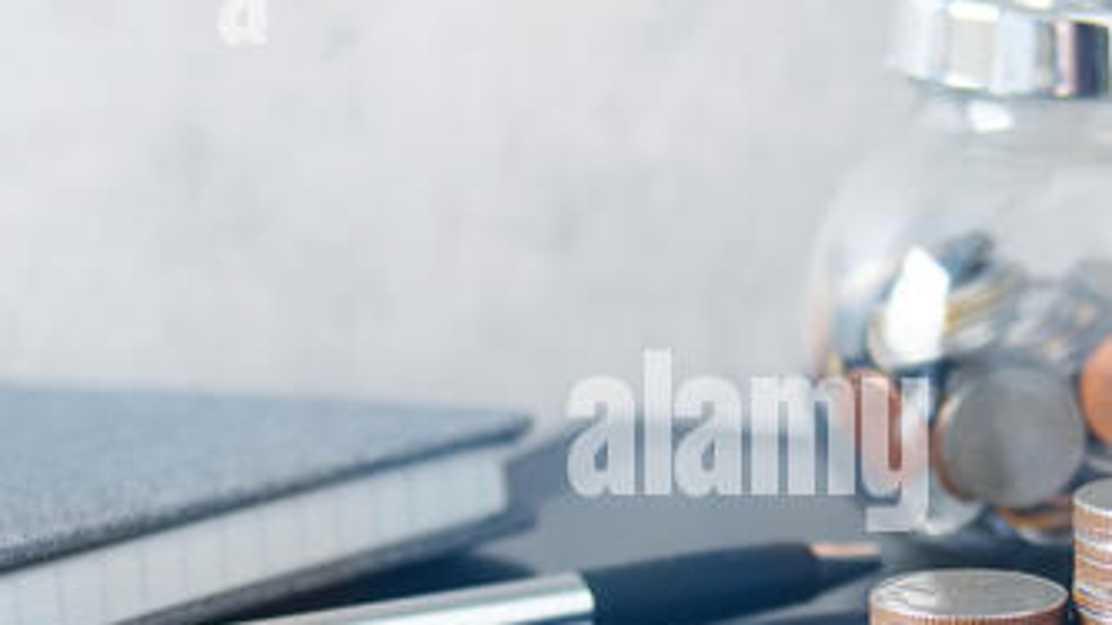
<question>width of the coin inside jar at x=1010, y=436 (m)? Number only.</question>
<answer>0.023</answer>
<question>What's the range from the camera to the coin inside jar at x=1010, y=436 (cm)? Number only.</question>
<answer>54.9</answer>
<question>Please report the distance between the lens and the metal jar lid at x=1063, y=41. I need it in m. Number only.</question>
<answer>0.536</answer>
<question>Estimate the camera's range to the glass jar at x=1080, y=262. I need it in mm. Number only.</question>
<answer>555</answer>
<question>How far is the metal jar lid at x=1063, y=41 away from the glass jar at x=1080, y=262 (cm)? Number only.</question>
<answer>3.7</answer>
